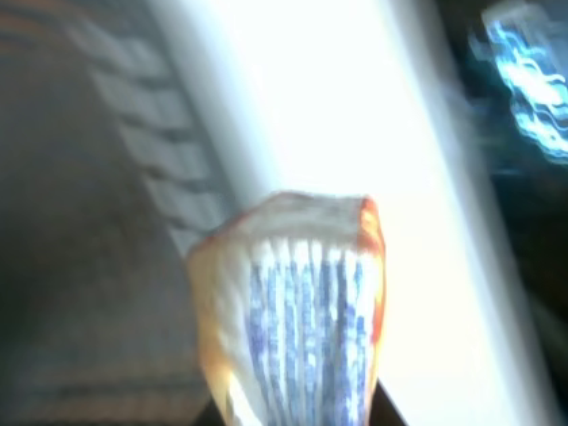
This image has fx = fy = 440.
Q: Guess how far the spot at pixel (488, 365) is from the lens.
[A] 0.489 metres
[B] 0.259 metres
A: [A] 0.489 metres
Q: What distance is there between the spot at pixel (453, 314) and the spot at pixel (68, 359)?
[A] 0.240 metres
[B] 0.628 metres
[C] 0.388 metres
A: [C] 0.388 metres
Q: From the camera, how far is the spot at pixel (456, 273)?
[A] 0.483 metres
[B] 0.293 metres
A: [A] 0.483 metres
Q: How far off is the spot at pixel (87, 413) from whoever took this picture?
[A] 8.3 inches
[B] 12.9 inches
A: [B] 12.9 inches
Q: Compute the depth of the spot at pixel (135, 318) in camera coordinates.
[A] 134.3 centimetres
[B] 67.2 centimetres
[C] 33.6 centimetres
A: [C] 33.6 centimetres
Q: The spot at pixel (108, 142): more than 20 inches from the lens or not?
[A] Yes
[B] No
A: [B] No
